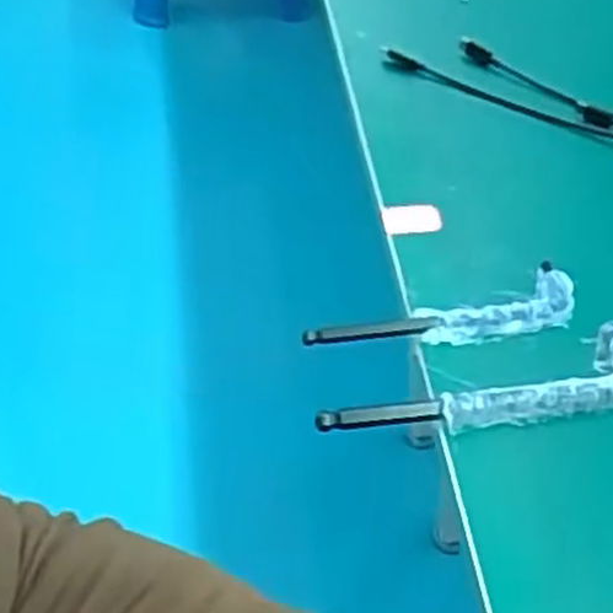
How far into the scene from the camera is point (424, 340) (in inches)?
20.48

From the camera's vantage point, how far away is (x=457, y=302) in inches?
21.29

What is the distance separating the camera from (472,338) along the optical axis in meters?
0.521

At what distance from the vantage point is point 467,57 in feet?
2.356
